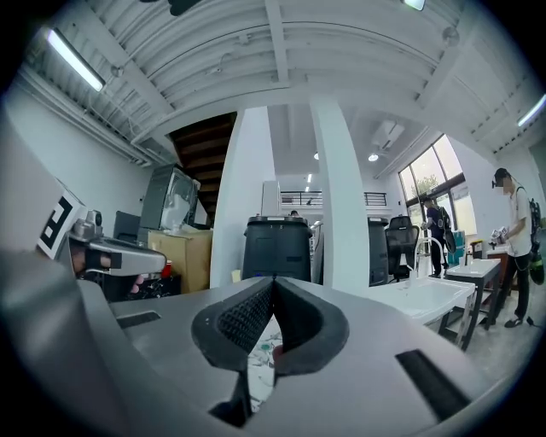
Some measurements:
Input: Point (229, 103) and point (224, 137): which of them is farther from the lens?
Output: Point (224, 137).
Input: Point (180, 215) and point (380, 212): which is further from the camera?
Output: Point (380, 212).
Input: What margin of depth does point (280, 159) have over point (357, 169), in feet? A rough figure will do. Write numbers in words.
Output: Sixteen feet.
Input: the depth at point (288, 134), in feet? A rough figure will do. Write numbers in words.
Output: Fourteen feet.
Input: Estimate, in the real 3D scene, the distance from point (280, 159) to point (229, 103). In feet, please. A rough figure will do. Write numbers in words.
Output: Fifteen feet.
